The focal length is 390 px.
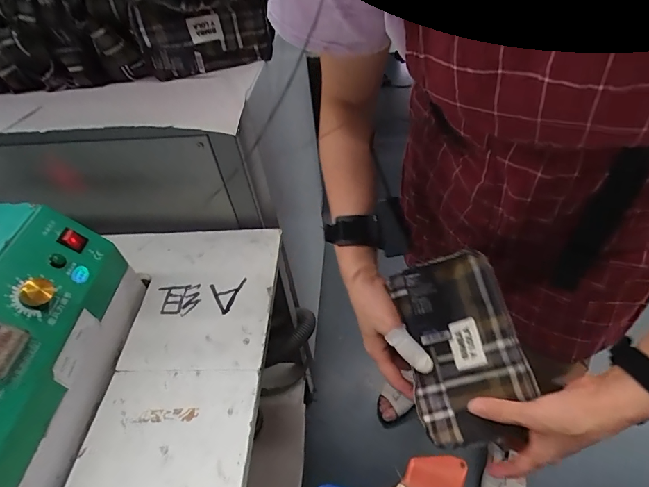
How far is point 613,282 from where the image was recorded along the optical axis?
0.515 metres

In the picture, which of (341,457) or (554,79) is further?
(341,457)

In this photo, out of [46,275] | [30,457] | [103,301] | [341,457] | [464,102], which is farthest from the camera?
[341,457]

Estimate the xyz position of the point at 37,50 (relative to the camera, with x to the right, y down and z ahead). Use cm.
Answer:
(-43.8, -29.5, 60.3)

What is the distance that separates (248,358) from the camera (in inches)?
20.90

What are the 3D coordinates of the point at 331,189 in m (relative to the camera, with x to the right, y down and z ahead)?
(0.009, -0.067, 0.484)

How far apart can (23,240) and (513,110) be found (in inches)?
21.90

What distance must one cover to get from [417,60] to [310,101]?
1.103m

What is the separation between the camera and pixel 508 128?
1.048ft

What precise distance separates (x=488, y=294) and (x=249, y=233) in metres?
0.420

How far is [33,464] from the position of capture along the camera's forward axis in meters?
0.421

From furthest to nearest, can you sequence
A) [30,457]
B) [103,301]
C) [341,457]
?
[341,457] → [103,301] → [30,457]

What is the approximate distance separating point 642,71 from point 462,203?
0.286 metres

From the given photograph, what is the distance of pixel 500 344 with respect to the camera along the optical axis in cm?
40.6

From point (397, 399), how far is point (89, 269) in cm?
85.8

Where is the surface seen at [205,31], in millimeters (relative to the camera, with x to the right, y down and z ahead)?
(-188, -333, 615)

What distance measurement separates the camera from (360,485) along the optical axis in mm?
1048

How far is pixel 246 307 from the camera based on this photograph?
58.5cm

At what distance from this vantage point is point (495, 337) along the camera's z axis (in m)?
0.410

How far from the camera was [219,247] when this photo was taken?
0.672 m

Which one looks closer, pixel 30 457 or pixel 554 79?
pixel 554 79

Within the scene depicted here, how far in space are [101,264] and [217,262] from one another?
0.167 m

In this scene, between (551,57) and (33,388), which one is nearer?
(551,57)
